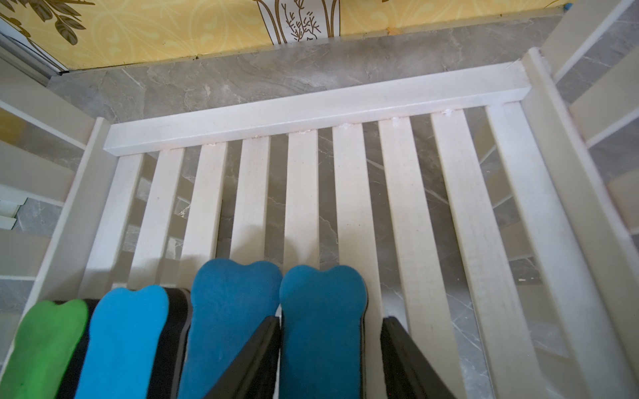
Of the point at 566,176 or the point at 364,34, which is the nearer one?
the point at 566,176

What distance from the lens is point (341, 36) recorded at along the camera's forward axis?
0.376 meters

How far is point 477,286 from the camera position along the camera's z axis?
10.3 centimetres

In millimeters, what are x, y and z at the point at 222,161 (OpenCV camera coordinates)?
(-68, -25, 147)

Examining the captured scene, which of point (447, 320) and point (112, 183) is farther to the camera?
point (112, 183)

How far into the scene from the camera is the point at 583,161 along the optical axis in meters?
0.101

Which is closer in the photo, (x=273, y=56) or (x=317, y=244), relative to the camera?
(x=317, y=244)

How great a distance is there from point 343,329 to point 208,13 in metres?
0.469

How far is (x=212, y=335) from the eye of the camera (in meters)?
0.096

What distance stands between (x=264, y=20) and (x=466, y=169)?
0.399 meters

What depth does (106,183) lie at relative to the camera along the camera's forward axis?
0.150 meters

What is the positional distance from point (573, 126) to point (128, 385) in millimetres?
224

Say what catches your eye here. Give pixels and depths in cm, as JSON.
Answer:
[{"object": "darker blue eraser", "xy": [321, 303], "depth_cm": 9.0}]

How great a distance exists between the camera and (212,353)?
0.305 ft

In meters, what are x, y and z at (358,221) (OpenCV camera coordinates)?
(0.018, 0.010, 0.121)

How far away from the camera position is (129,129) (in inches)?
6.15

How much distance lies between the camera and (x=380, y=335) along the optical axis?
9.2cm

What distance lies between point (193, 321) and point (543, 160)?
0.188 metres
